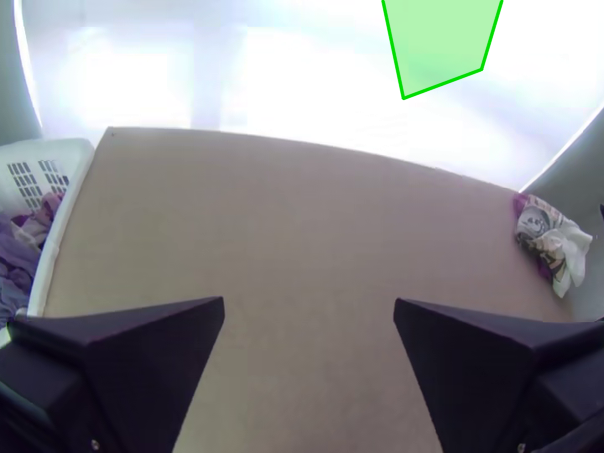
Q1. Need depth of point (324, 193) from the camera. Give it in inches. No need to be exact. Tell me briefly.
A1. It's roughly 20in from the lens.

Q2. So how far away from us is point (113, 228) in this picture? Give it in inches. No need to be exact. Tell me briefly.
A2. The depth is 14in.

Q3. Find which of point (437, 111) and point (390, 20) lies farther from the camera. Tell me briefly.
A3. The more distant is point (437, 111).

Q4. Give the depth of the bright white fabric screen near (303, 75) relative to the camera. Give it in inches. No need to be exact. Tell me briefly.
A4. 26in.

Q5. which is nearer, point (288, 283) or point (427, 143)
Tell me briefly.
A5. Going with point (288, 283).

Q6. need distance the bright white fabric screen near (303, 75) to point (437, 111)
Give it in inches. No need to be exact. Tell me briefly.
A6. Roughly 16in.

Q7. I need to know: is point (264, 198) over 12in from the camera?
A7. Yes.

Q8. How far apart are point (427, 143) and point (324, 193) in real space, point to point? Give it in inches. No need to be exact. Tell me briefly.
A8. It's about 22in.

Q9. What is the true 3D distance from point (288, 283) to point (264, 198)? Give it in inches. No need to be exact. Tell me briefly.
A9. They're about 6in apart.

